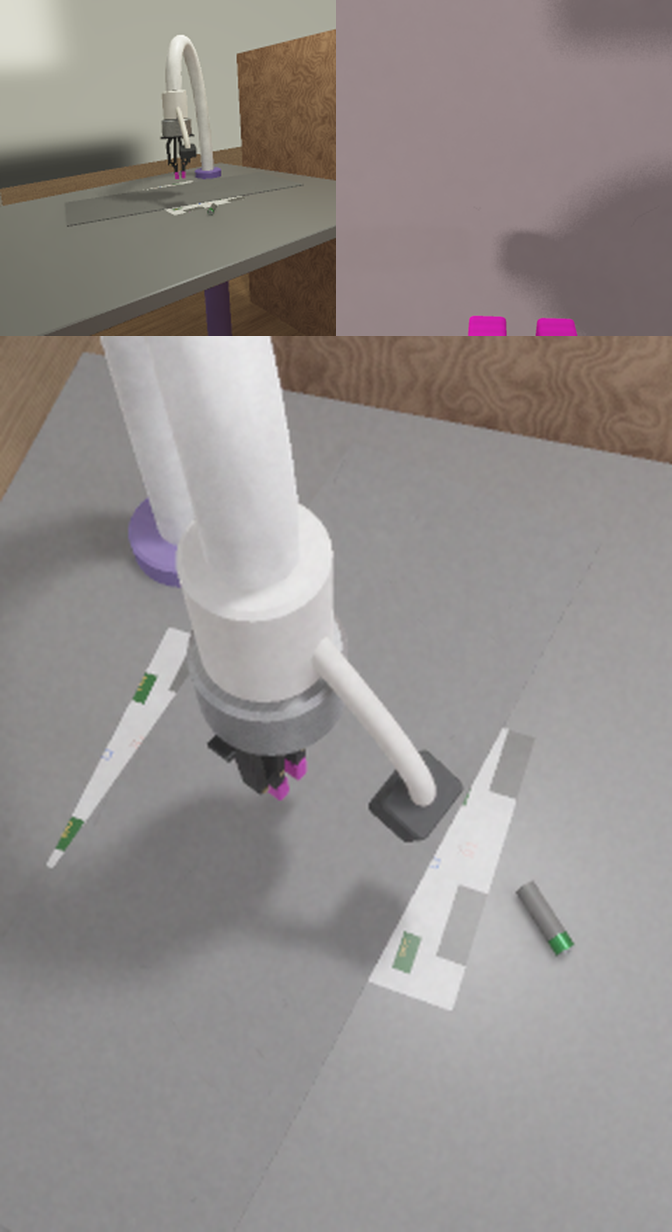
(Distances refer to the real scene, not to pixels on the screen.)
the spot at (601, 284) to the spot at (605, 240) straight line:
2 cm.
dist the spot at (546, 292) to the spot at (422, 126):
9 cm.
the spot at (564, 295) depth value:
16 cm.
depth reading for the spot at (601, 284):
16 cm.
Euclidean distance the spot at (564, 295) to the spot at (470, 62):
10 cm.
viewer distance to the spot at (546, 292):
16 cm.
